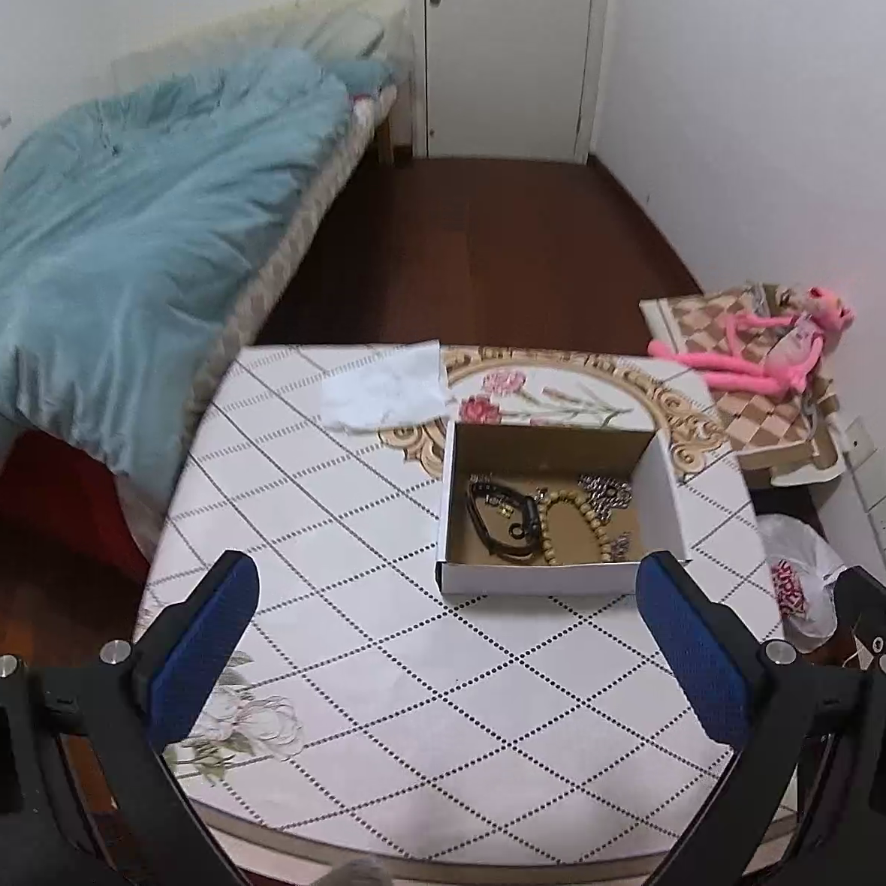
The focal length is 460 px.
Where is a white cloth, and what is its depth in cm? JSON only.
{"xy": [402, 389], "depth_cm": 47.3}
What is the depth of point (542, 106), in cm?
192.5
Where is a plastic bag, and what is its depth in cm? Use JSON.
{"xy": [806, 568], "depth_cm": 60.0}
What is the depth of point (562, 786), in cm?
24.5
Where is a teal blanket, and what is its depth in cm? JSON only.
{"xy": [72, 308], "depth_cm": 34.5}
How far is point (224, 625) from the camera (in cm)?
9.0
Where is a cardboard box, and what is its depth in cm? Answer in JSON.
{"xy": [522, 456], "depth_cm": 39.5}
